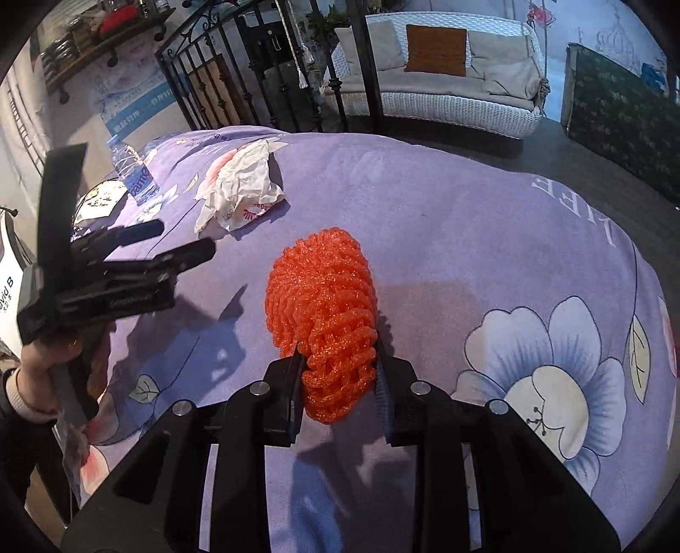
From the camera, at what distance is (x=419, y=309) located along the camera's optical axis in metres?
0.16

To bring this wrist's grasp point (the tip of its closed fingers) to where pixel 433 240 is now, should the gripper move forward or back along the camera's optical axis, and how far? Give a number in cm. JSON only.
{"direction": "forward", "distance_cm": 4.9}

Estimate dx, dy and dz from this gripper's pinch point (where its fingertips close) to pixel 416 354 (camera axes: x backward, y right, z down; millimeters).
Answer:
(-13, 43, 9)

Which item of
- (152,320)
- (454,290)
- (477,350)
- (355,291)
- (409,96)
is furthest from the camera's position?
(409,96)

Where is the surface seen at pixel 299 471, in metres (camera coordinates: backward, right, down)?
(-0.118, -0.024, 0.112)

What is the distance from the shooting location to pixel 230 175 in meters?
0.23

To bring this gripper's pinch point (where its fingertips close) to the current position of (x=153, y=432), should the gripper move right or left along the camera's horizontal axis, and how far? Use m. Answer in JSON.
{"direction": "left", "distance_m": 0.053}

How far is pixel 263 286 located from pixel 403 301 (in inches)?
4.24

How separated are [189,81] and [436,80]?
1219 millimetres

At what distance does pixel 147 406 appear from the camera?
15.7 centimetres

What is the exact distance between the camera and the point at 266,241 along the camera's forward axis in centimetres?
22.9

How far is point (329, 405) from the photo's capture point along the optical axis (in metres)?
0.09

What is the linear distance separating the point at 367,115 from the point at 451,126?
0.40 m

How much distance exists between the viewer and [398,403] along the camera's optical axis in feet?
0.23

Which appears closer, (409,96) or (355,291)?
(355,291)

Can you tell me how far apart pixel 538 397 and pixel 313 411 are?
0.12 meters

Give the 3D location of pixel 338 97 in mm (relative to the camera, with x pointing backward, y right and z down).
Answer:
(-639, -7, -521)

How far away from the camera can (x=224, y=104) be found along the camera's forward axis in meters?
0.92

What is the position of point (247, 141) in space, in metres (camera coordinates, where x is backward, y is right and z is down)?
(-0.435, -0.180, -0.259)

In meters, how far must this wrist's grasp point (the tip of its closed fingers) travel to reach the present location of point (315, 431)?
0.06

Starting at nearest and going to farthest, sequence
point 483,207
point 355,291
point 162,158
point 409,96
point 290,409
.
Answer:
point 290,409 → point 355,291 → point 483,207 → point 162,158 → point 409,96

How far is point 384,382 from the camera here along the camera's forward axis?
8.3 cm

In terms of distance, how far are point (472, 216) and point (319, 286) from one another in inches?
5.37

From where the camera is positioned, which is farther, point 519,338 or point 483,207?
point 483,207

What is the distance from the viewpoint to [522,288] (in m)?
0.14

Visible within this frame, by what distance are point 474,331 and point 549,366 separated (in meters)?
0.05

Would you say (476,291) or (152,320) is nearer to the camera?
(476,291)
